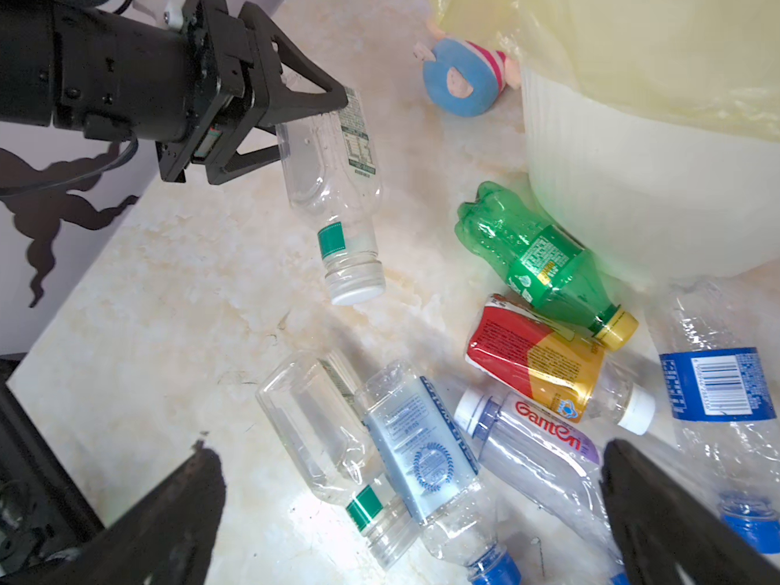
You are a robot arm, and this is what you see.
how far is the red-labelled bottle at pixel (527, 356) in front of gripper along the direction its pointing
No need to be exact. Around 155 millimeters.
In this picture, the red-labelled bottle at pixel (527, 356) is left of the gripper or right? Right.
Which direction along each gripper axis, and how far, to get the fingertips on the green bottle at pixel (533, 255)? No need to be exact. 98 millimeters to the right, then 57 millimeters down, then 204 millimeters forward.
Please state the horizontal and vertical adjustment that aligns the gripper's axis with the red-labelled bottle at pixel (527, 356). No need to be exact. 87 millimeters to the right, then 109 millimeters down.
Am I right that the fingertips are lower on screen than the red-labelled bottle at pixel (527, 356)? Yes.
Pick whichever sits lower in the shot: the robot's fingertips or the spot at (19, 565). The spot at (19, 565).
